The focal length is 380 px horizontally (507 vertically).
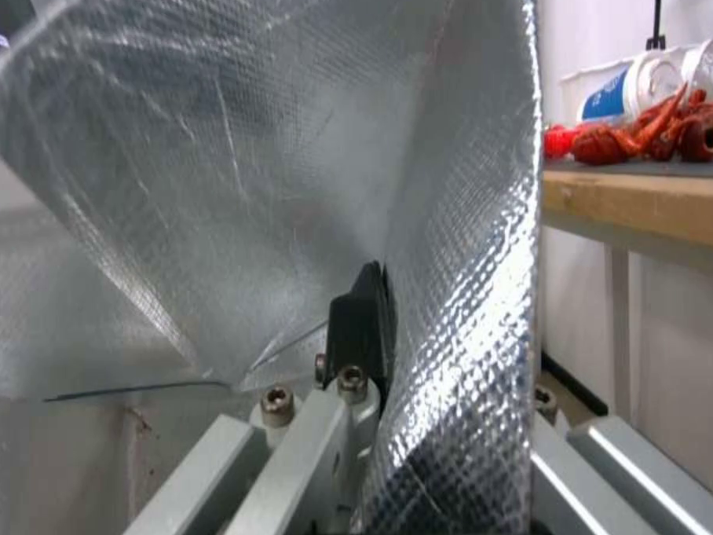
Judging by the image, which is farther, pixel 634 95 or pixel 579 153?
pixel 634 95

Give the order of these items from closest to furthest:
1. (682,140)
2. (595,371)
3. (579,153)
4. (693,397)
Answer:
(682,140) < (579,153) < (693,397) < (595,371)

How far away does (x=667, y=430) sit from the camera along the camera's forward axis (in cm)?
104.0

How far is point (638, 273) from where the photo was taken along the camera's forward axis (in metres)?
1.077

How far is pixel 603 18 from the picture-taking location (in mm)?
1099

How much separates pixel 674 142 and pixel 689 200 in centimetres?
12.3

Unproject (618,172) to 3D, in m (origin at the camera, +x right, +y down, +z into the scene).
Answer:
(0.215, -0.058, 0.313)

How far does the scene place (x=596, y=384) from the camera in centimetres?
131.3

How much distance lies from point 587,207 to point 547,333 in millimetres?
1422

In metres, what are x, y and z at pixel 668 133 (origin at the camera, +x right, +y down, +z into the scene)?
(0.249, -0.080, 0.305)

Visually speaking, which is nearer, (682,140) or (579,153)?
(682,140)

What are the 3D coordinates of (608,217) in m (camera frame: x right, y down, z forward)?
(0.181, -0.027, 0.273)

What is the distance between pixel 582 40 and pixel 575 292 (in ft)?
2.065

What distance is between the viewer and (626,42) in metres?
1.031

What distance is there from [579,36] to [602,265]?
0.545 m

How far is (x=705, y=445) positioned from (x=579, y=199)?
39.40 inches

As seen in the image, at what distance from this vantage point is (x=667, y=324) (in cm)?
100.5

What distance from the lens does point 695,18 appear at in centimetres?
85.0

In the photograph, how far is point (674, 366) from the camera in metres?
0.998

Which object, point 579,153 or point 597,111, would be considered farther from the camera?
point 597,111

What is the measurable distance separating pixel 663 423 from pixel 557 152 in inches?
38.59

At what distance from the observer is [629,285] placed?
1035 millimetres

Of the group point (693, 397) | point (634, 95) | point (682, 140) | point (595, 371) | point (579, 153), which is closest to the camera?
point (682, 140)
